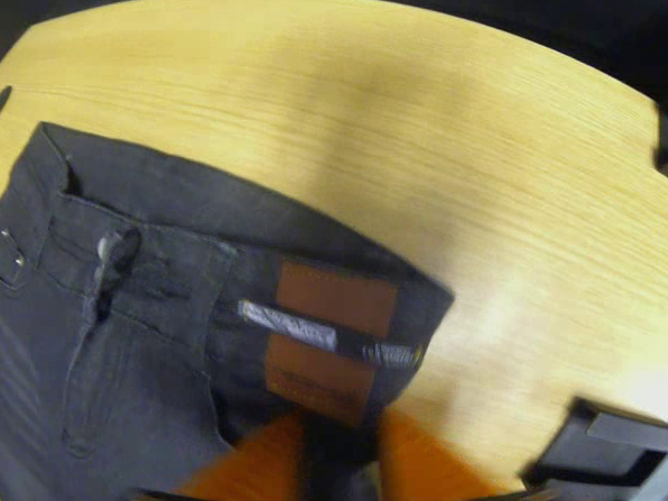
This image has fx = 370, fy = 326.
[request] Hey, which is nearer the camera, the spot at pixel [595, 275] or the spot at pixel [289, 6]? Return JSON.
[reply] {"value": "spot at pixel [595, 275]"}
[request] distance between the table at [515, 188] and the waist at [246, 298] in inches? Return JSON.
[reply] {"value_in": 5.3}
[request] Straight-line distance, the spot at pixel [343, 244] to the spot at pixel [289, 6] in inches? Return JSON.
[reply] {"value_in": 7.3}
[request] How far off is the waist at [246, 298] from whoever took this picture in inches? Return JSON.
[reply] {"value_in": 5.8}
